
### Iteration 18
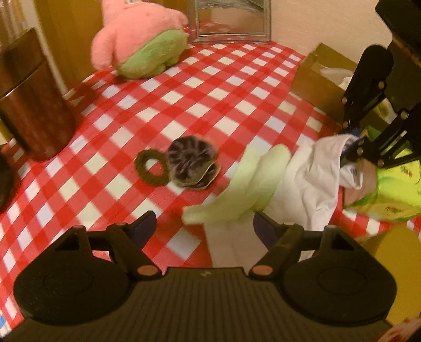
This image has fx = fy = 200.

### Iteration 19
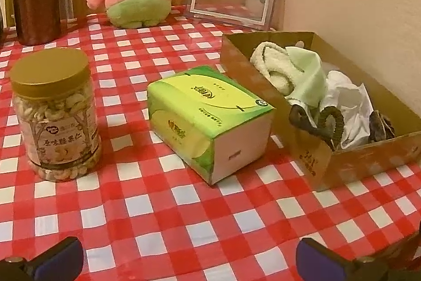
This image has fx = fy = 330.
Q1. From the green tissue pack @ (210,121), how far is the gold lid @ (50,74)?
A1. 0.175 m

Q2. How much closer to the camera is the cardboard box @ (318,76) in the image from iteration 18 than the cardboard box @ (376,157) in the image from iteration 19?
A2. 0.114 m

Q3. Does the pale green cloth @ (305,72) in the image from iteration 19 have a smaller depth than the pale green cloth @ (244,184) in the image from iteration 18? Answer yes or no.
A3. no

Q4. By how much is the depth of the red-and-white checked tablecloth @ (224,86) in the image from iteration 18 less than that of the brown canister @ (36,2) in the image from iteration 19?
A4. 0.282 m

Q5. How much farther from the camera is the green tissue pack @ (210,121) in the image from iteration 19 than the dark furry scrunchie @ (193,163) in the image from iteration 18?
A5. 0.126 m

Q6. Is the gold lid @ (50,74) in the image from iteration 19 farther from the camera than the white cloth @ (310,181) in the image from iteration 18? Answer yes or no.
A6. yes

